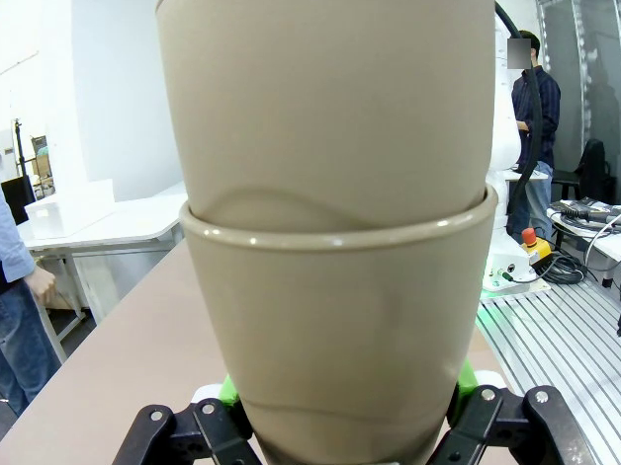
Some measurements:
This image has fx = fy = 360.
I'd like the distance from the camera to the spot at (131, 245). Measure in metres.
Its depth is about 1.157 metres.
What's the camera's distance to the spot at (46, 61), in metres?
Approximately 1.464 metres.
What distance separates the spot at (291, 449) from the camera, in metres?
About 0.087 metres from the camera.
Estimate the distance between the camera and the spot at (89, 38). Measure in metres.
It's 1.584 metres away.
